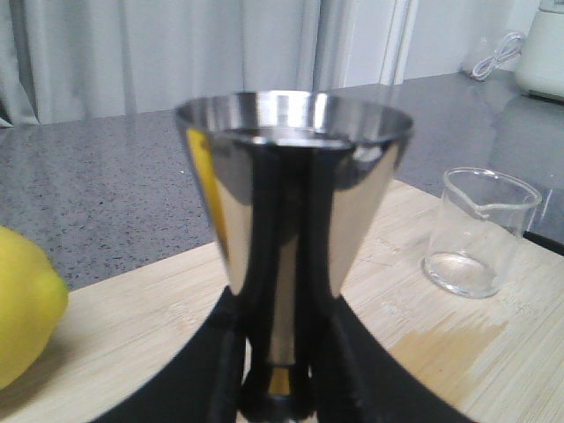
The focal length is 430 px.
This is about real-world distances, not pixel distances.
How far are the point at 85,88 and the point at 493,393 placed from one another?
50.6 centimetres

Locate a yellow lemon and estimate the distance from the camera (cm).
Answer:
[22, 300], 14.3 cm

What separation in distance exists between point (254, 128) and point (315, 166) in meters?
0.045

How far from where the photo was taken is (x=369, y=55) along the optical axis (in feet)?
2.779

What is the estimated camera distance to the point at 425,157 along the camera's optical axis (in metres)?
0.520

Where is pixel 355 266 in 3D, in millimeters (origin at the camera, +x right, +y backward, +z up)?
(45, -267, -45)

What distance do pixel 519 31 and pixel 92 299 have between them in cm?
117.6

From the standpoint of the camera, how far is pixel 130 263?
27.6cm

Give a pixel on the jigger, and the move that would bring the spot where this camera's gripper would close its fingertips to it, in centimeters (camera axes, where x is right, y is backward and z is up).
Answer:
[292, 211], offset (0.2, 4.5, 3.0)

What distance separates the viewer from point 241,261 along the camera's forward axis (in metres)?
0.082

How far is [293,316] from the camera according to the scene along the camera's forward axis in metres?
0.087

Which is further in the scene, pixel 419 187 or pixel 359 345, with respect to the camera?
pixel 419 187

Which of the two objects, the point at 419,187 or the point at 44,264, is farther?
the point at 419,187

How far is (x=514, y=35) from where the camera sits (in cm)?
100.0

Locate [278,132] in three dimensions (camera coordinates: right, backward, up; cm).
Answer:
(-0.1, -10.7, 1.5)

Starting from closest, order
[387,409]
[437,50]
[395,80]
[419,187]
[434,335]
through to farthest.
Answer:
[387,409]
[434,335]
[419,187]
[395,80]
[437,50]

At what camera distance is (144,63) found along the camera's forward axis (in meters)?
0.563

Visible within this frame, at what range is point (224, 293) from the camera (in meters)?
0.105

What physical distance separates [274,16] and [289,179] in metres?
0.650
